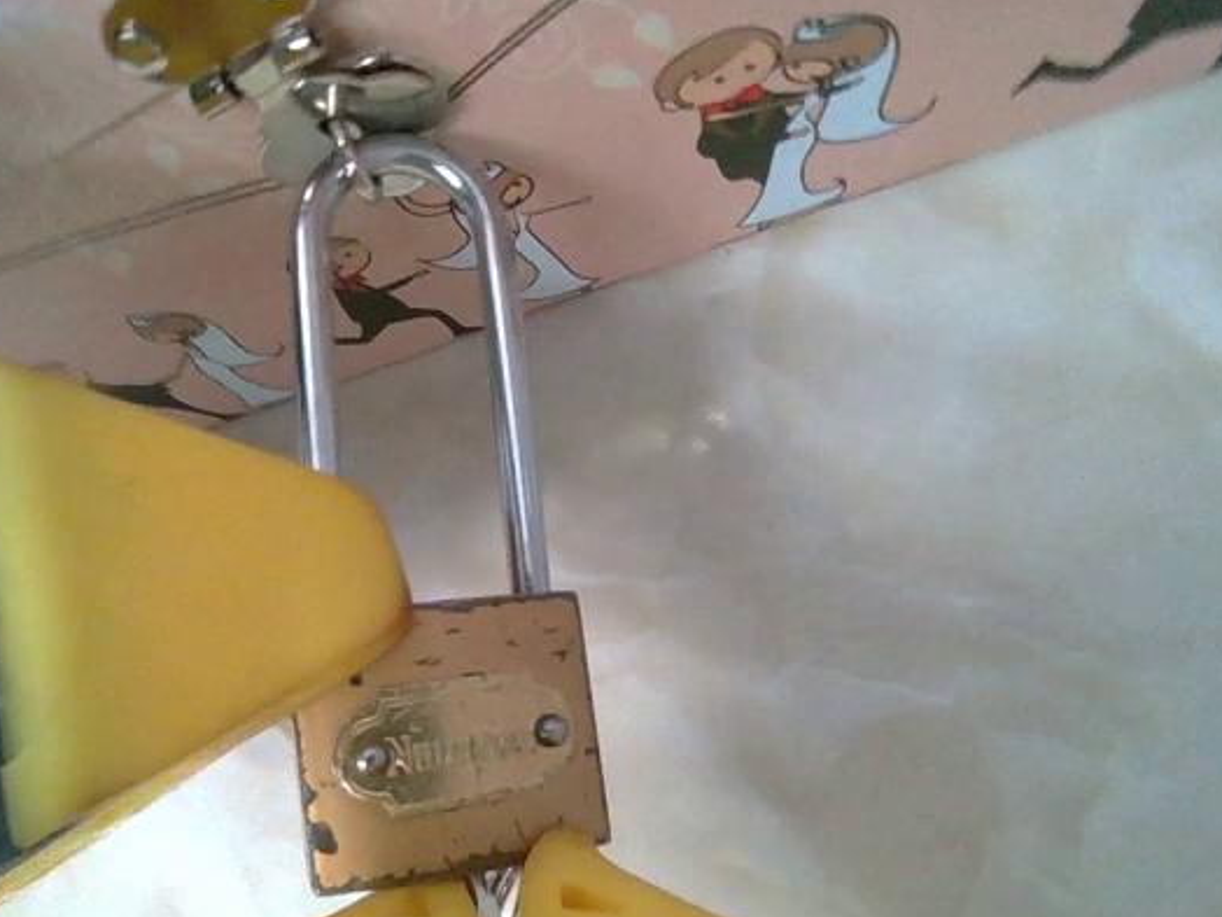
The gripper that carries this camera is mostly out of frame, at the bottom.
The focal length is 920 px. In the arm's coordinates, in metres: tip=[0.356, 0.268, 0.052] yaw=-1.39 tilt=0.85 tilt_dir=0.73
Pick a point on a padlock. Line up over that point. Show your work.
Padlock: at (453, 750)
Spot straight below the gripper: (639, 875)
Error right in the picture ~ 0.002 m
Error up in the picture ~ 0.015 m
Picture right, in the arm's axes = (cos(yaw), sin(yaw)) = (cos(-1.39), sin(-1.39)) = (0.180, -0.984)
Picture up, in the arm's axes = (-sin(yaw), cos(yaw)) = (0.984, 0.180)
Move = error right * picture right + error up * picture up = 0.002 * (0.180, -0.984) + 0.015 * (0.984, 0.180) = (0.015, 0.001) m
Target = tip + move = (0.356, 0.268) + (0.015, 0.001) = (0.371, 0.269) m
Length of the move = sqrt(0.015**2 + 0.001**2) = 0.015 m
Lined up before moving (within 0.02 m)? 0.015 < 0.02, so yes
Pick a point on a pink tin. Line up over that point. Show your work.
Pink tin: at (1024, 85)
Spot straight below the gripper: (639, 875)
Error right in the picture ~ 0.059 m
Error up in the picture ~ 0.093 m
Picture right, in the arm's axes = (cos(yaw), sin(yaw)) = (cos(-1.39), sin(-1.39)) = (0.180, -0.984)
Picture up, in the arm's axes = (-sin(yaw), cos(yaw)) = (0.984, 0.180)
Move = error right * picture right + error up * picture up = 0.059 * (0.180, -0.984) + 0.093 * (0.984, 0.180) = (0.102, -0.041) m
Target = tip + move = (0.356, 0.268) + (0.102, -0.041) = (0.458, 0.227) m
Length of the move = sqrt(0.102**2 + (-0.041)**2) = 0.110 m
Lined up before moving (within 0.02 m)? 0.110 >= 0.02, so no
